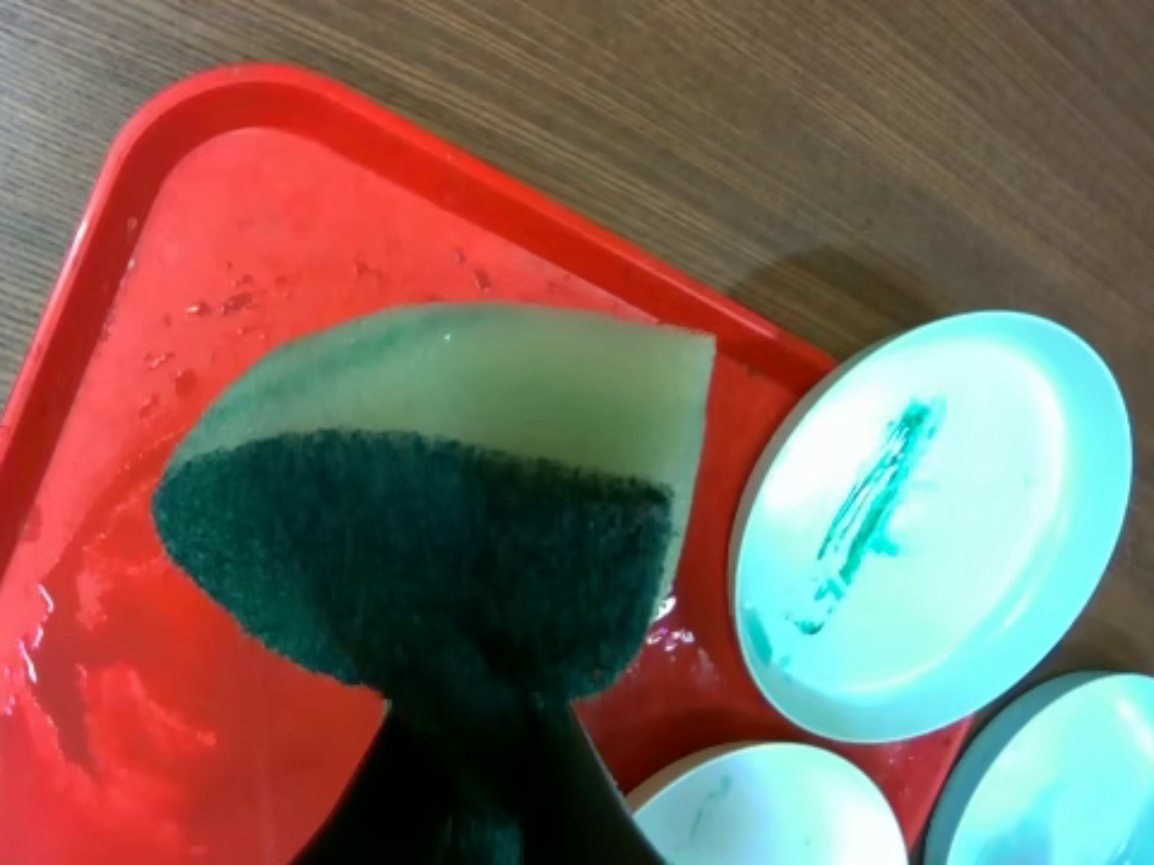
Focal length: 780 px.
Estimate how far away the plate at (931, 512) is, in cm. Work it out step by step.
Real size ≈ 18.4 cm
Edge pixels: (762, 689), (1095, 356)
Apparent size = √((1095 − 762)² + (689 − 356)²) = 471 px
Depth = focal length × real size ÷ apparent size = 780 × 18.4 ÷ 471 = 30.5 cm
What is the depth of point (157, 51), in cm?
22.1
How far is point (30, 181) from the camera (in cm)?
21.7
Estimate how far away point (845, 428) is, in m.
0.30
